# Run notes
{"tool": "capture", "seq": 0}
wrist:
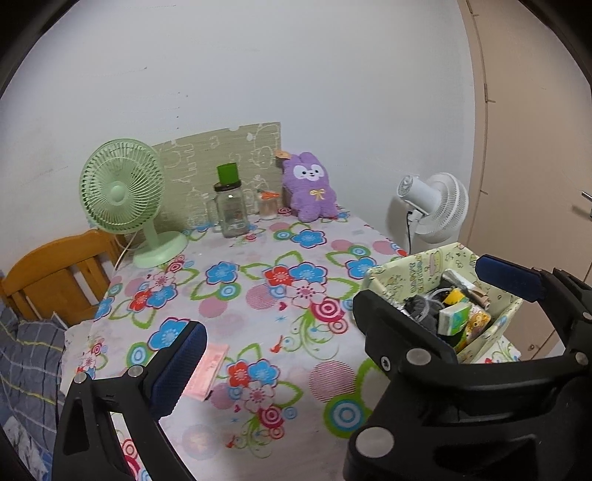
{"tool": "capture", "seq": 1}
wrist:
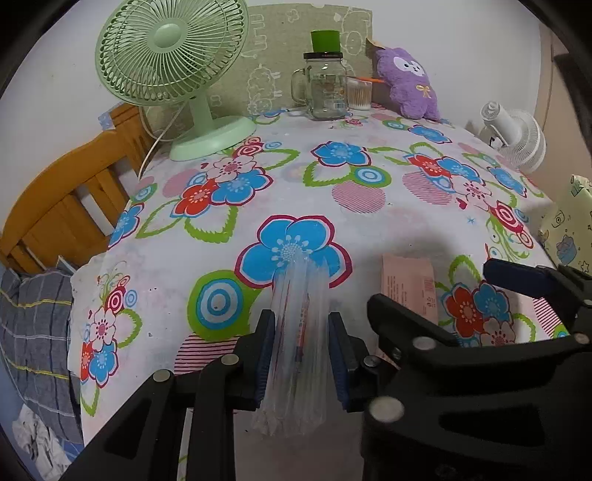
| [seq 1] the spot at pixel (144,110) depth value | 339 millimeters |
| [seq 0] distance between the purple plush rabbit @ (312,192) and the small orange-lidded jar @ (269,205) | 129 millimeters |
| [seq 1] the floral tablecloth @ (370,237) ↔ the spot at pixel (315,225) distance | 48 millimeters |
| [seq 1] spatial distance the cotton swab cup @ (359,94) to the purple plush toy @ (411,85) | 126 millimeters |
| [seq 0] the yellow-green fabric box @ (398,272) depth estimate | 282 millimeters |
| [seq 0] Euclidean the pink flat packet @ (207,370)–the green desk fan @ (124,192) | 378 millimeters |
